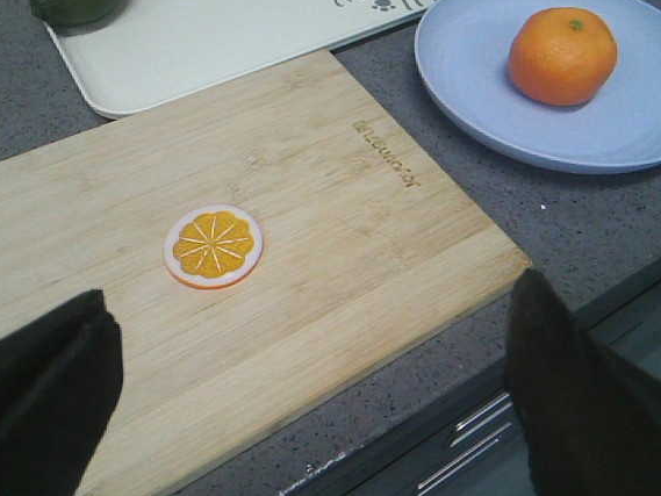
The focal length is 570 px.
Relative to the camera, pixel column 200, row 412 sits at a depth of 283 millimeters.
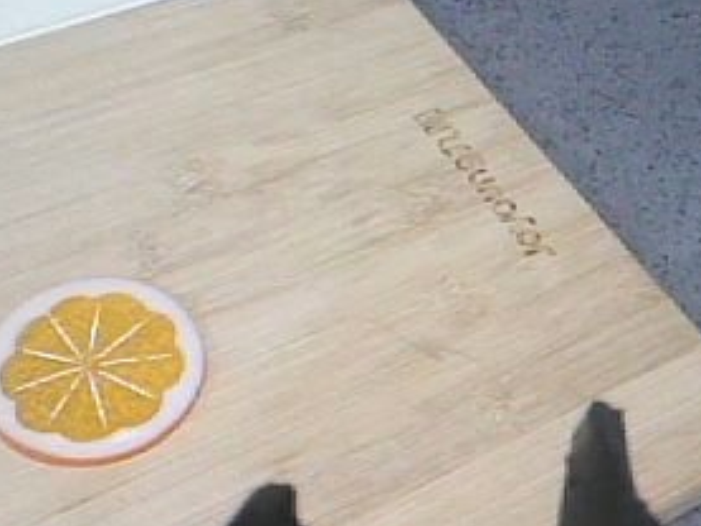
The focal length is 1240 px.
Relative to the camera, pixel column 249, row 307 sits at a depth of 353 millimeters.
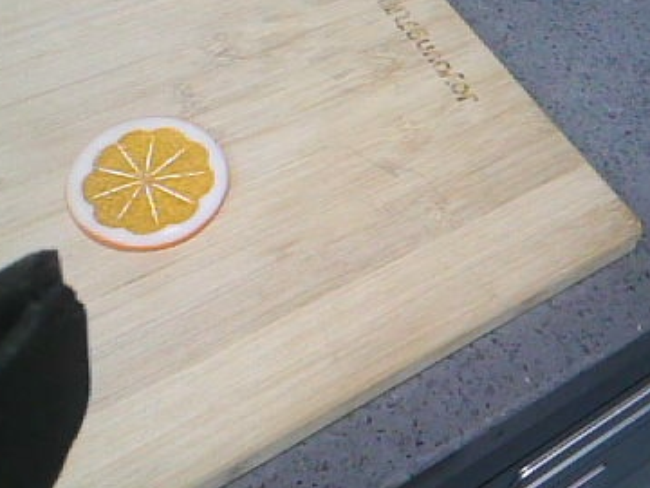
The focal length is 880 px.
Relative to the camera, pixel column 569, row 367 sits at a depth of 316 millimeters.
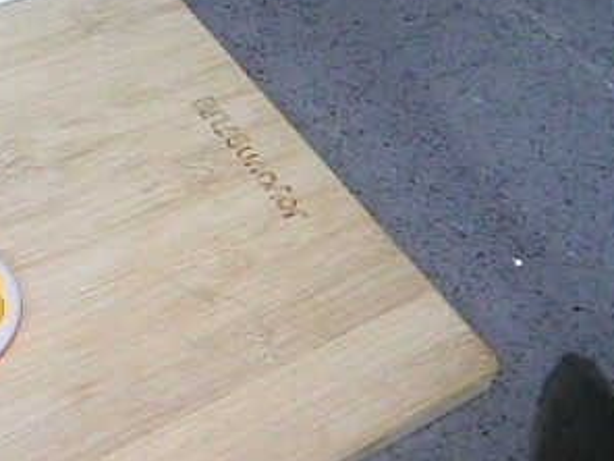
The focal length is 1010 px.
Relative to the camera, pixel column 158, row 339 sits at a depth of 330 millimeters.
